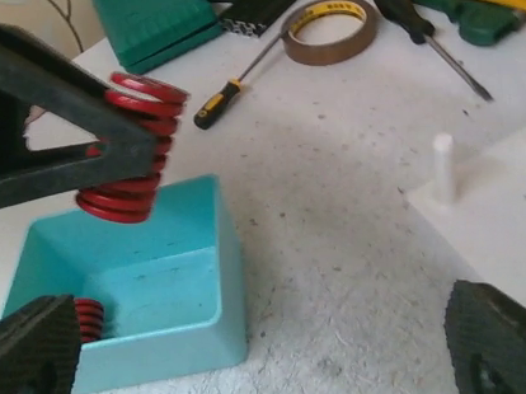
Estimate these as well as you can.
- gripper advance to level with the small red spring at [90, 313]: 17.7 centimetres
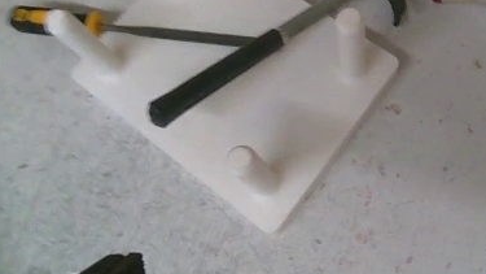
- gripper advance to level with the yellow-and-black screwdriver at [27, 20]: 22.1 centimetres
